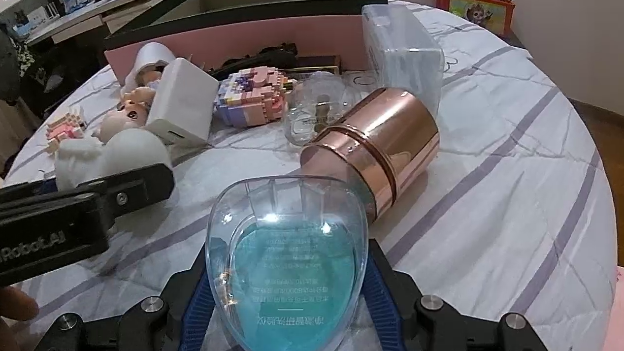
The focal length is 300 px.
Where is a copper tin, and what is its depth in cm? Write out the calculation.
Position in the image: (389, 138)
Edge pixels: (343, 117), (414, 179)
Size in the image = √((414 - 343)² + (179 - 117)²) = 94 px
True size ≈ 4.1 cm
Depth = focal length × true size / size in the image = 300 × 4.1 / 94 = 13.1 cm
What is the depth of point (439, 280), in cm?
10.5
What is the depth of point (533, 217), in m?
0.113
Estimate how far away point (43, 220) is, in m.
0.072
